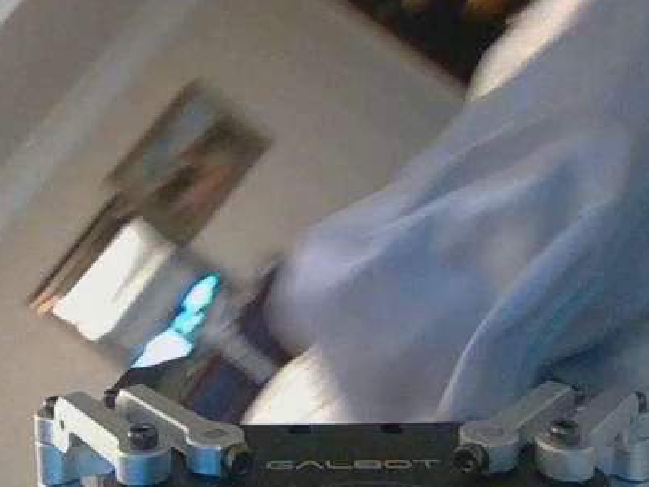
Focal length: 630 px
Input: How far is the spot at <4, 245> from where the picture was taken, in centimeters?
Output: Around 357.8 centimeters.
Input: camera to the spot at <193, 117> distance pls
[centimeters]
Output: Around 379.8 centimeters.
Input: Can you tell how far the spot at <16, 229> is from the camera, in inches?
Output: Somewhere near 141.6 inches.
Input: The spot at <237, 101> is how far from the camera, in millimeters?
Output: Around 3841 millimeters.
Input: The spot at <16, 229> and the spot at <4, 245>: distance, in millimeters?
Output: About 116 millimeters, straight-line.
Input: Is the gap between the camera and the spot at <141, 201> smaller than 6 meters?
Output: Yes.
